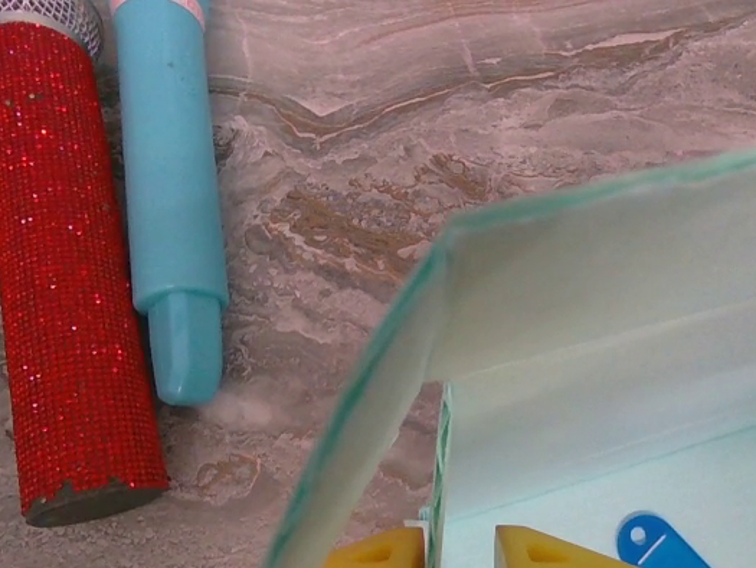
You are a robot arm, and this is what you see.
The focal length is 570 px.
A gripper sweeps horizontally across the image from the right edge to the left edge. Which does it pass first, the key tag at [650, 544] or the blue tube at [173, 193]? the key tag
With the picture turned half a revolution, where would the blue tube at [173, 193] lie relative to the gripper, left or right? right
For a person facing the camera, which one is on their left, the red glitter tube at [87, 433] or the key tag at [650, 544]? the key tag
If objects were handed over in order from the top of the image to the bottom, which of the key tag at [650, 544] or the red glitter tube at [87, 433] would be handed over first? the red glitter tube
